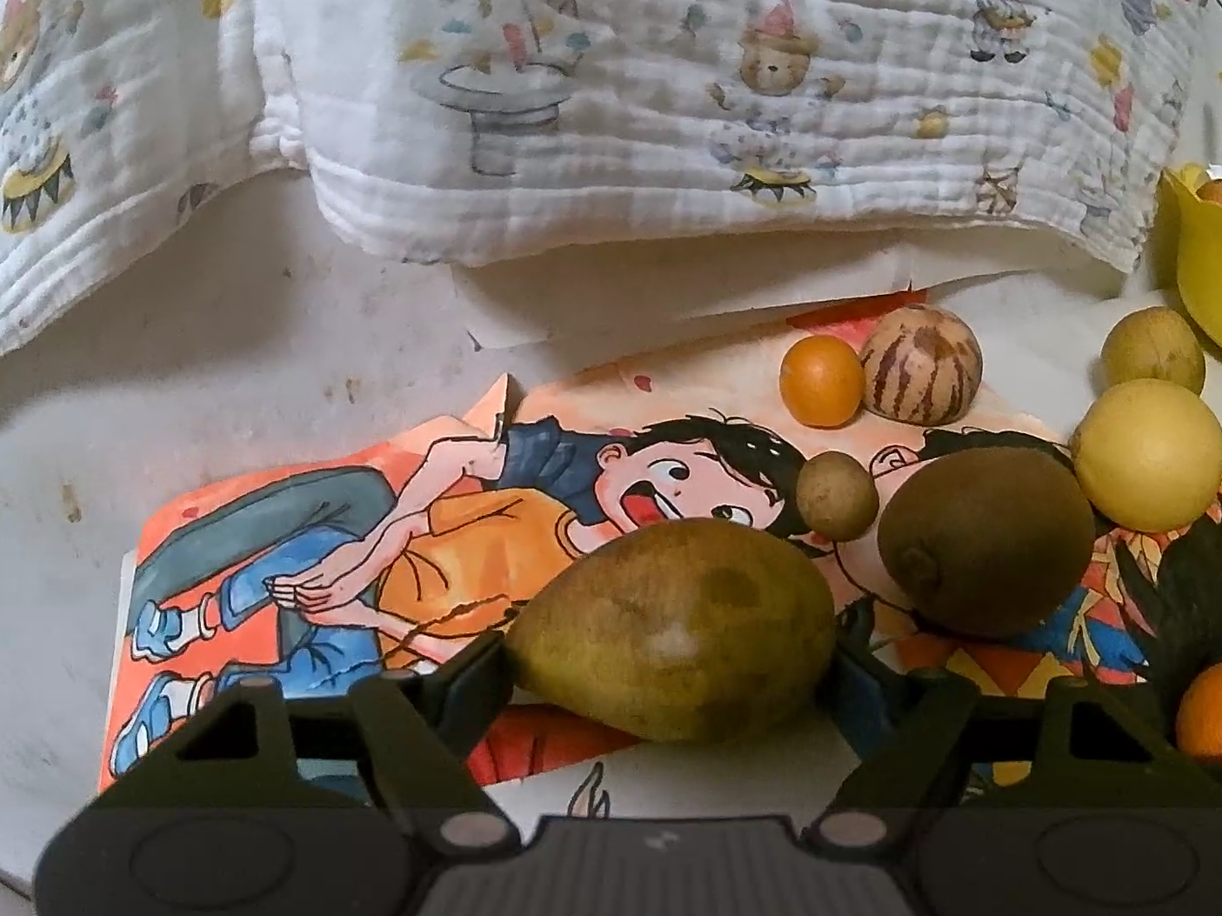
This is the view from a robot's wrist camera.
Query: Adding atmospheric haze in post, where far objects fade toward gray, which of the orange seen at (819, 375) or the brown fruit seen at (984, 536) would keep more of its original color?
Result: the brown fruit
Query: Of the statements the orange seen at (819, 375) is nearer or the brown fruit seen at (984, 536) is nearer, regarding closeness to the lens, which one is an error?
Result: the orange is nearer
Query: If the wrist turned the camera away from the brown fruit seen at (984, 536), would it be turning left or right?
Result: left
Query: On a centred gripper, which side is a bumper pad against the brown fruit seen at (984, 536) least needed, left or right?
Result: left
